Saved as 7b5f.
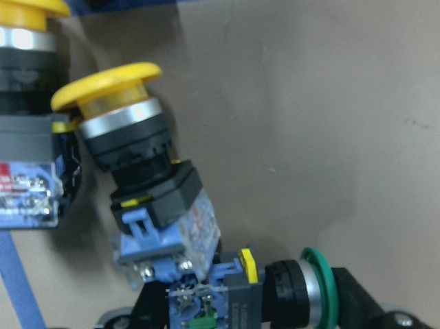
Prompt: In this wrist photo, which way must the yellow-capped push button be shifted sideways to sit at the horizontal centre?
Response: right

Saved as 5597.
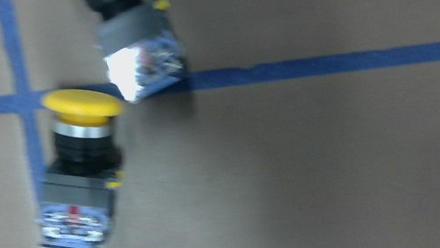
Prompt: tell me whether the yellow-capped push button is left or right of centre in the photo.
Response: left

